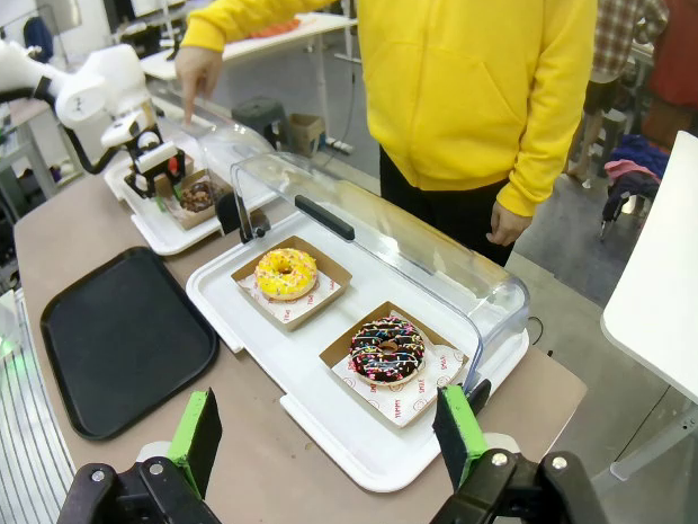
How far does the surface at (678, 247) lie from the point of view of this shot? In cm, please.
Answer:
64.1
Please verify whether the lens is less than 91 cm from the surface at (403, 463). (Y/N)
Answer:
Y.
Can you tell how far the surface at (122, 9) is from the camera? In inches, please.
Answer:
133.6
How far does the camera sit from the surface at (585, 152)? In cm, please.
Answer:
211.3
